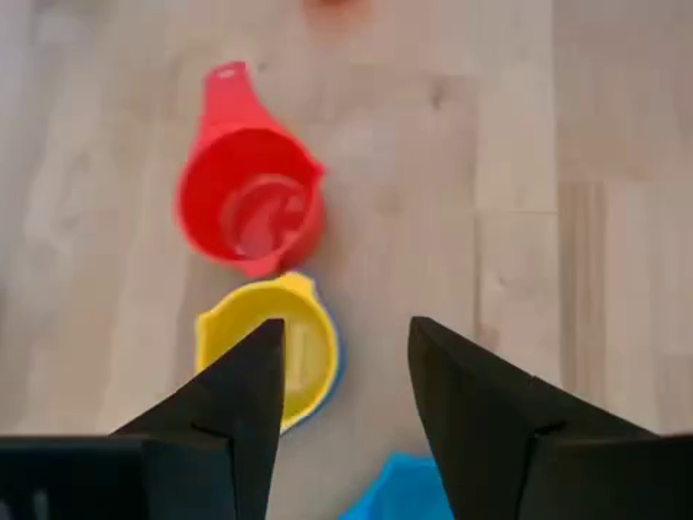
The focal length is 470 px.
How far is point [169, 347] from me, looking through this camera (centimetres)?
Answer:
The depth is 29.7 cm.
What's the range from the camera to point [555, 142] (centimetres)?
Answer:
That's 30.0 cm.
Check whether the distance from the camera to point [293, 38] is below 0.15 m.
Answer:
no
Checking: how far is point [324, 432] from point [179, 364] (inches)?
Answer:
roughly 4.0 in
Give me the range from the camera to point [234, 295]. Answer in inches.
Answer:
That's 9.7 in.
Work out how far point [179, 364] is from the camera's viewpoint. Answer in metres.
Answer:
0.293 m, roughly.
